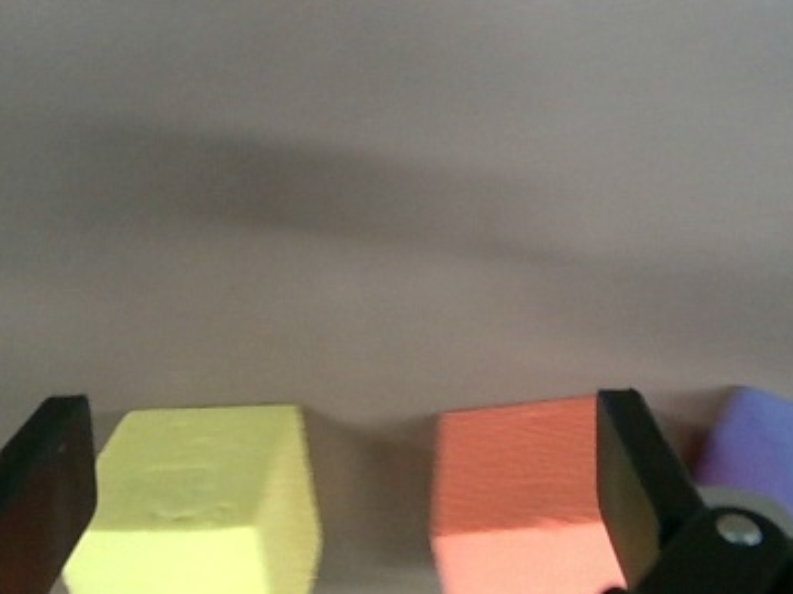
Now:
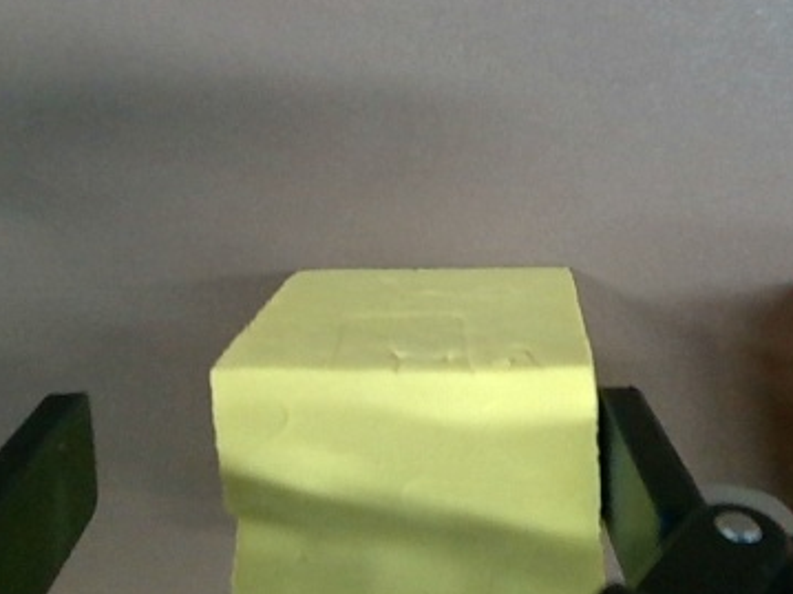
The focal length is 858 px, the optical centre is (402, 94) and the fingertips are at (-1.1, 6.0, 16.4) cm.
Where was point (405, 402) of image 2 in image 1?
[156, 548]
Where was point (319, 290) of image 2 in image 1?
[134, 438]
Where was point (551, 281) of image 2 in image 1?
[274, 428]
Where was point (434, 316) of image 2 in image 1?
[191, 469]
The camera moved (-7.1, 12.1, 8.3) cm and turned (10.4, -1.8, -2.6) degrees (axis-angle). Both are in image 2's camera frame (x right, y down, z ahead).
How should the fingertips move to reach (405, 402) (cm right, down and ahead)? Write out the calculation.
In image 1: (156, 548)
Lens distortion: small
Corrected for the turn = (156, 548) rotated by (-10.4, 1.8, 2.6) degrees = (130, 752)
Shift in y = 752 − 402 = 350 px
Pixels from centre = 752 − 94 = 658 px
Depth = (focal length × move down − pixels from centre × move ahead) / shift = (858 × 12.1 − 658 × 8.3) / 350 = (10381.8 − 5461.4) / 350 = 4920.4 / 350 = 14.1 cm
Right of the camera = (x − centre x) × depth / focal length = (405 − 402) × 14.1 / 858 = 0.0 cm
Down from the camera = (y − centre y) × depth / focal length = (402 − 94) × 14.1 / 858 = 5.1 cm
Offset = (right, down, depth) − fingertips = (0.0, 5.1, 14.1) − (-1.1, 6.0, 16.4) = (1.1, -0.9, -2.3) cm
Between the fingers? maybe
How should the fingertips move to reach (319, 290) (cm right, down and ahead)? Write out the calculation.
In image 1: (134, 438)
Lens distortion: small
Corrected for the turn = (134, 438) rotated by (-10.4, 1.8, 2.6) degrees = (119, 617)
Shift in y = 617 − 290 = 327 px
Pixels from centre = 617 − 94 = 523 px
Depth = (focal length × move down − pixels from centre × move ahead) / shift = (858 × 12.1 − 523 × 8.3) / 327 = (10381.8 − 4340.9) / 327 = 6040.9 / 327 = 18.5 cm
Right of the camera = (x − centre x) × depth / focal length = (319 − 402) × 18.5 / 858 = -1.8 cm
Down from the camera = (y − centre y) × depth / focal length = (290 − 94) × 18.5 / 858 = 4.2 cm
Offset = (right, down, depth) − fingertips = (-1.8, 4.2, 18.5) − (-1.1, 6.0, 16.4) = (-0.7, -1.8, 2.1) cm
Between the fingers? no
